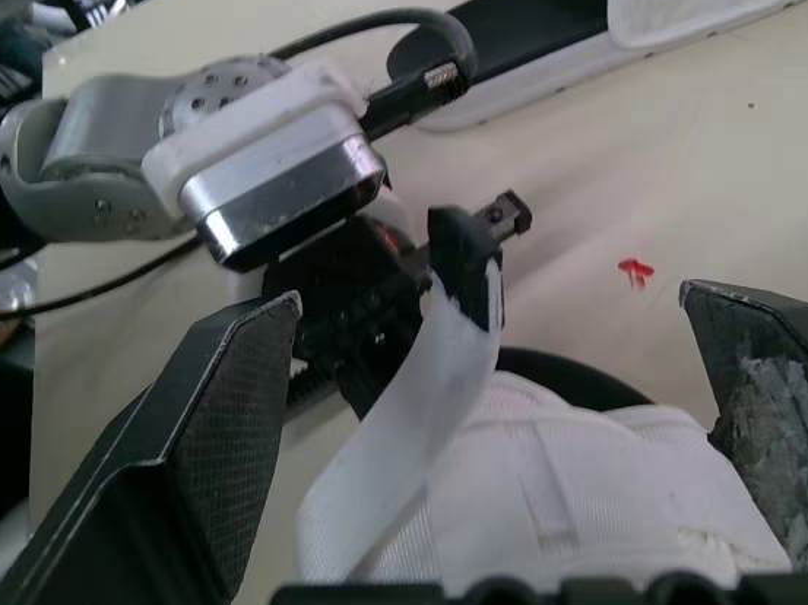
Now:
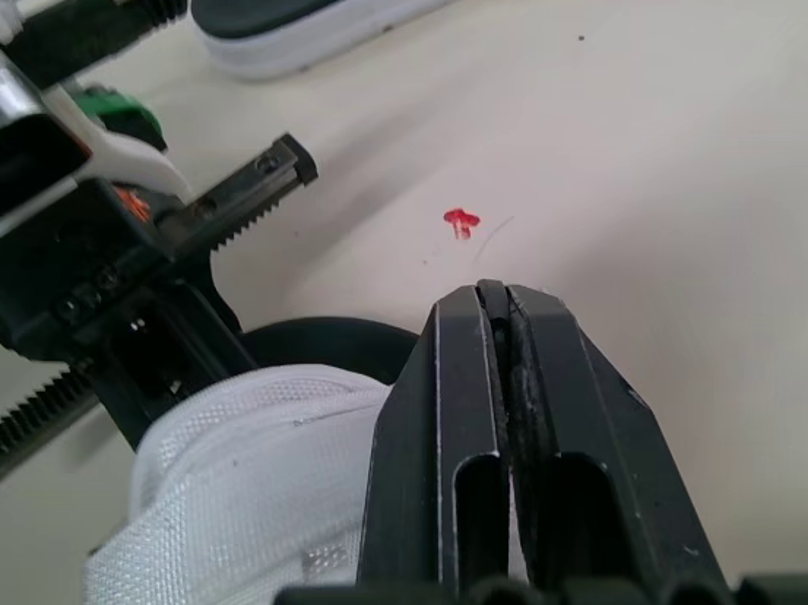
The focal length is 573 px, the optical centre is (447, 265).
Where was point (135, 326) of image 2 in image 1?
[378, 338]
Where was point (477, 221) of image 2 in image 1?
[650, 271]
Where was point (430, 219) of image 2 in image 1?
[606, 267]
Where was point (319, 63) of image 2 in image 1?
[496, 119]
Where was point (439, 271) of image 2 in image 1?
[616, 315]
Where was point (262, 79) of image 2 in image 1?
[444, 131]
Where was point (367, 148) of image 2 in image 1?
[544, 198]
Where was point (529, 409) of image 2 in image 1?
on the gripper
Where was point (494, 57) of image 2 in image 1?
[664, 120]
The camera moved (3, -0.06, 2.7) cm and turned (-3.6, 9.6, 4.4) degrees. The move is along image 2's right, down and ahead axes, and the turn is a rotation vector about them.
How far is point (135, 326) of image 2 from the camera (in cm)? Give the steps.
Match in image 1: (378, 338)
Lens distortion: small
Corrected for the turn = (378, 338) rotated by (3.6, -9.6, -4.4) degrees = (283, 312)
Shift in x = 283 − 135 = 148 px
Pixels from centre = 283 − 447 = -164 px
Depth = (focal length × move right − pixels from centre × move ahead) / shift = (573 × 3 − (-164) × 2.7) / 148 = (1719 − (-442.8)) / 148 = 2161.8 / 148 = 14.6 cm
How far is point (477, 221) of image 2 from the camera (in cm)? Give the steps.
Match in image 1: (650, 271)
Lens distortion: small
Corrected for the turn = (650, 271) rotated by (3.6, -9.6, -4.4) degrees = (546, 224)
Shift in x = 546 − 477 = 69 px
Pixels from centre = 546 − 447 = 99 px
Depth = (focal length × move right − pixels from centre × move ahead) / shift = (573 × 3 − 99 × 2.7) / 69 = (1719 − 267.3) / 69 = 1451.7 / 69 = 21.0 cm
